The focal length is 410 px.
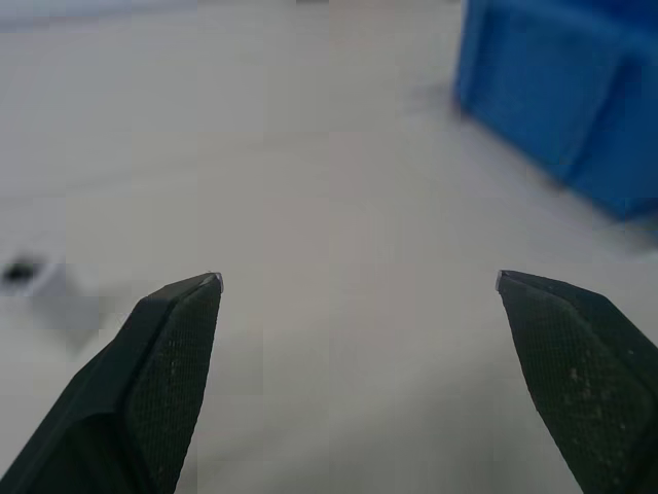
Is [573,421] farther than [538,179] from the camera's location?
No

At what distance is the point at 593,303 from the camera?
73 millimetres

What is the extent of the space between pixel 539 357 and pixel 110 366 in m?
0.080

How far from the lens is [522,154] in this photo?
24.1 cm

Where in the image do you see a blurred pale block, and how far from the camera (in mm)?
(46, 291), 125 mm

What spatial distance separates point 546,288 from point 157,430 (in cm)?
7.6

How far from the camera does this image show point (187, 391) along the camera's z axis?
77mm

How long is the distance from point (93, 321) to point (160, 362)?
9.3cm

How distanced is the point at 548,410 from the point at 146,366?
75 millimetres

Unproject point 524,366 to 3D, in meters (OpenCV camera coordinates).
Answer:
(0.043, 0.026, 0.088)

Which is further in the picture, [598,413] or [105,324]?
[105,324]

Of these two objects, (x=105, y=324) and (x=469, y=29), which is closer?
(x=105, y=324)

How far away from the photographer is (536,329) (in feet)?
0.274

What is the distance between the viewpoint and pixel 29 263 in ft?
0.422

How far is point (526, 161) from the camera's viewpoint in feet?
0.776

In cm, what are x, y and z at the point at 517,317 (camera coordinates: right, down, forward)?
(4.3, 1.6, 9.2)

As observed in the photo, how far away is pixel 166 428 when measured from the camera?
0.068 meters

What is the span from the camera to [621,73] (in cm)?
17.7
